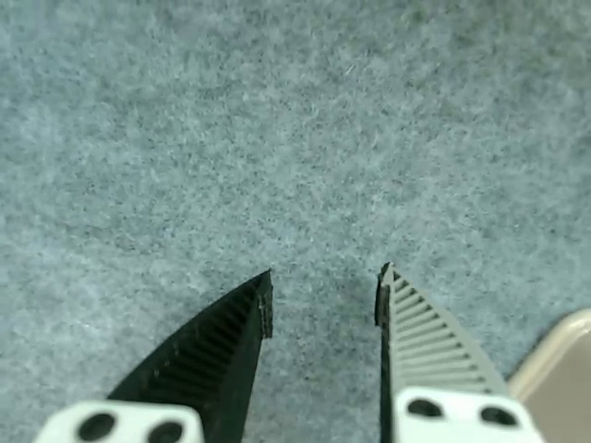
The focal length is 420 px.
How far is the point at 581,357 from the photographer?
13.9cm

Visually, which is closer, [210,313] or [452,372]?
[452,372]

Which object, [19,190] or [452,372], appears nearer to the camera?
[452,372]

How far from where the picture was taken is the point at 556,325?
0.14m

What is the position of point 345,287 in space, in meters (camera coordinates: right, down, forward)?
(0.017, 0.022, 0.135)

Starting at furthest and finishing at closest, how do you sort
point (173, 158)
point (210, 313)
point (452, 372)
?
point (173, 158)
point (210, 313)
point (452, 372)

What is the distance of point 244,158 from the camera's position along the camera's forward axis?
0.13 metres

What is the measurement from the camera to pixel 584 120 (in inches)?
5.01

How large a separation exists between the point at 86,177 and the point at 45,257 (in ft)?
0.10

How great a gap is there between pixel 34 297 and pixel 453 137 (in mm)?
141

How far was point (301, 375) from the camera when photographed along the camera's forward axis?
0.14 metres

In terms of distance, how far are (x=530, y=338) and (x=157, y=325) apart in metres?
0.12

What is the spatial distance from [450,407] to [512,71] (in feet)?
0.33

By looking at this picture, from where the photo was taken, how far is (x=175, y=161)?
127mm

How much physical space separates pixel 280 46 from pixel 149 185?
0.06 metres

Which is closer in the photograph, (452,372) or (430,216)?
(452,372)

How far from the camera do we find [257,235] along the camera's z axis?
0.431 ft

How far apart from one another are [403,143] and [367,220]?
0.03 metres

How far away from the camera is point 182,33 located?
0.12 meters

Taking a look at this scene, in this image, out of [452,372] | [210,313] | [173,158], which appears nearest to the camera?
[452,372]

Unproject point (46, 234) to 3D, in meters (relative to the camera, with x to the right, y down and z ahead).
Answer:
(-0.077, 0.004, 0.130)

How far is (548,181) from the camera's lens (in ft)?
0.43

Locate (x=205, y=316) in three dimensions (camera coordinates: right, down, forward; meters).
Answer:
(-0.022, 0.024, 0.105)
